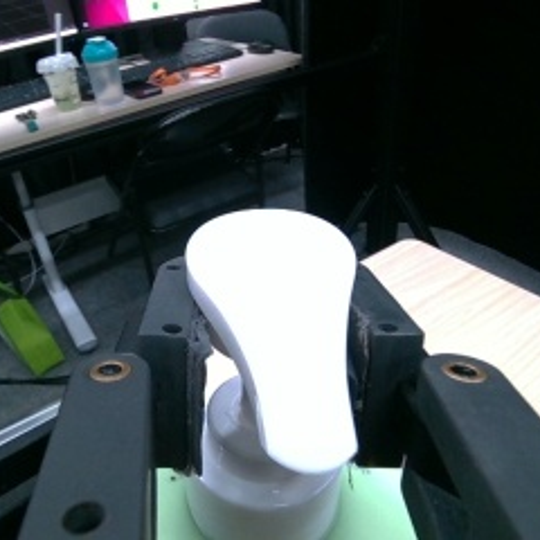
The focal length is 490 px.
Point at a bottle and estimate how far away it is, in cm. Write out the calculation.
Location: (100, 52)
Endpoints: (96, 37), (108, 105)
Size in pixels = √((108 − 96)² + (105 − 37)²) = 69 px
Actual size ≈ 16.6 cm
Distance from the camera = focal length × actual size ÷ size in pixels = 490 × 16.6 ÷ 69 = 117.9 cm
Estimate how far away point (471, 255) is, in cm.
161.8
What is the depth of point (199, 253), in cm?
9.4
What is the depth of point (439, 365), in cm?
7.3
